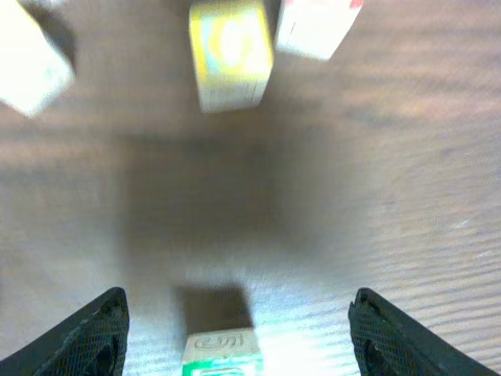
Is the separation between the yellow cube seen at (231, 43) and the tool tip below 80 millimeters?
nope
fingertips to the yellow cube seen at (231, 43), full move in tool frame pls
left: 2 millimeters; up: 65 millimeters; forward: 75 millimeters
